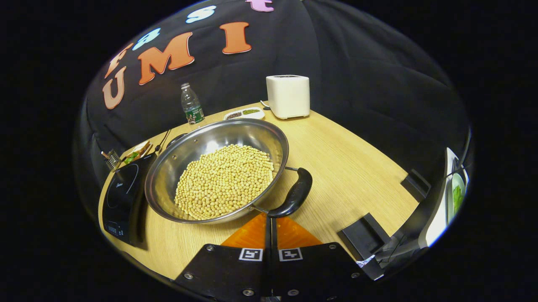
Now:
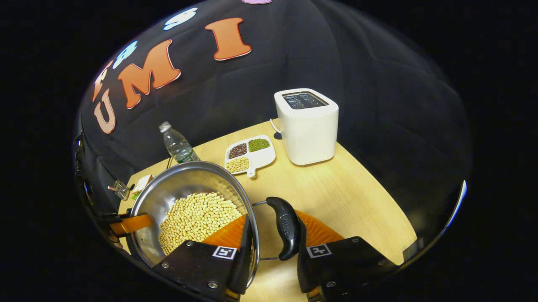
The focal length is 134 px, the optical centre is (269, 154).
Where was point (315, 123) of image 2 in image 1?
[295, 87]
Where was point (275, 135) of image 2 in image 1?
[265, 108]
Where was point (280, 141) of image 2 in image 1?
[268, 111]
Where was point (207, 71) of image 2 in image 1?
[215, 60]
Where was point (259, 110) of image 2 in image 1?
[252, 95]
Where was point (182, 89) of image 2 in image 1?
[192, 72]
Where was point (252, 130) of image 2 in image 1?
[245, 106]
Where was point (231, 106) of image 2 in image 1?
[229, 90]
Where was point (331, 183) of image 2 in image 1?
[309, 128]
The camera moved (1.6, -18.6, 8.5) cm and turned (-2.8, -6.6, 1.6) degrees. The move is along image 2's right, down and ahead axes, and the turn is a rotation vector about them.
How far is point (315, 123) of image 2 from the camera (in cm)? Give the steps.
Match in image 1: (295, 87)
Lens distortion: too large to triangulate
Estimated depth ~ 24.9 cm
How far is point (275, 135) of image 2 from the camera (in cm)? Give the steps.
Match in image 1: (265, 108)
Lens distortion: too large to triangulate
Estimated depth ~ 48.5 cm
